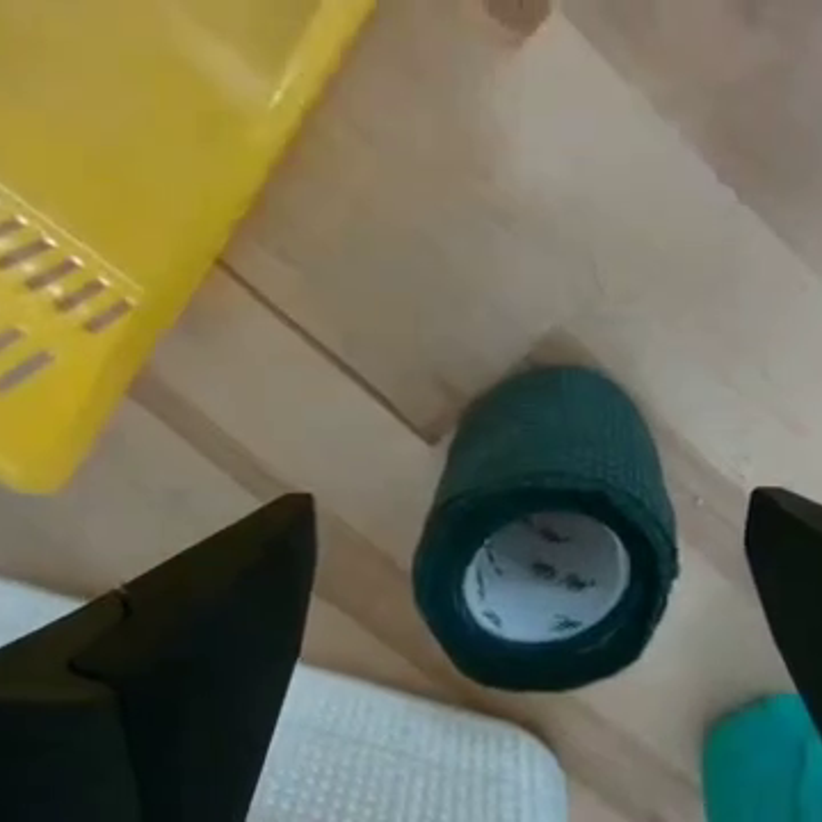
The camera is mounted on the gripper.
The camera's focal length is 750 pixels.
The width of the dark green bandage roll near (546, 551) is 1.6in.
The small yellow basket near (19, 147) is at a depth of 6.4in.
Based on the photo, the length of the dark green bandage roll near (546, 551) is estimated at 2.6in.
